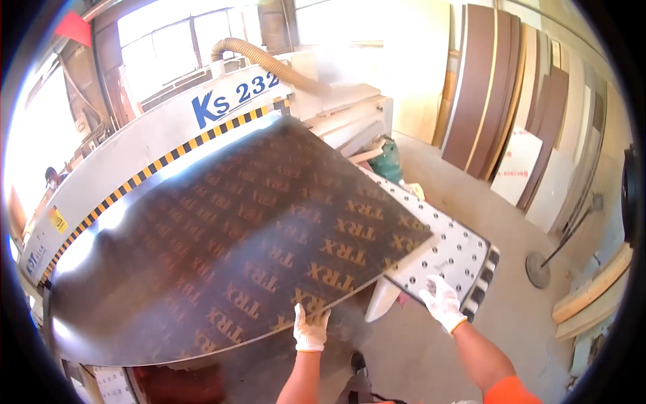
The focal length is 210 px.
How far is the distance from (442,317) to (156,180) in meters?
1.661

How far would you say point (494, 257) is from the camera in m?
0.583

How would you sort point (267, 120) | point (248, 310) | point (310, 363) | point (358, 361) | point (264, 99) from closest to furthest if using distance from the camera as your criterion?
point (310, 363) < point (248, 310) < point (358, 361) < point (264, 99) < point (267, 120)

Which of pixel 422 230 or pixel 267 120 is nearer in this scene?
pixel 422 230

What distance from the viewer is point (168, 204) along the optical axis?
2.974 ft

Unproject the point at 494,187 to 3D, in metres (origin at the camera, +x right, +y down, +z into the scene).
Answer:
(2.347, -0.112, 2.115)

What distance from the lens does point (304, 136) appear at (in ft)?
4.370

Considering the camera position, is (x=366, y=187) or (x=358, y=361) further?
(x=358, y=361)

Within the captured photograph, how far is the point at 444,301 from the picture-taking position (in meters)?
0.394

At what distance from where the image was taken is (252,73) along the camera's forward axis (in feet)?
3.927

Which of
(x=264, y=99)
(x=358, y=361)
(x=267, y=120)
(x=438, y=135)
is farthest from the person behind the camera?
(x=438, y=135)

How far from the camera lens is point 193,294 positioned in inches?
22.99

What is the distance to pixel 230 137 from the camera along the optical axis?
4.532 ft

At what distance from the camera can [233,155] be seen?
1279 millimetres

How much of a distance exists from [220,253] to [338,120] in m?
1.423

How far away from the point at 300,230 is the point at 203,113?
1029mm

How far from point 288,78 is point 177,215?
1.214m

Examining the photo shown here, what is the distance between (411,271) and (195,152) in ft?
4.850

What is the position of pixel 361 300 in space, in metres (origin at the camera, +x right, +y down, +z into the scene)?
(0.261, 0.718, 1.281)

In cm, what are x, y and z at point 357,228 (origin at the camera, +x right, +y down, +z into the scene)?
(12.1, 12.1, 75.1)

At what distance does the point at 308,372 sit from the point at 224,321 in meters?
0.317

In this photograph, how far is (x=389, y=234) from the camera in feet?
2.332

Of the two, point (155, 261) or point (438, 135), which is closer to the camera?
point (155, 261)
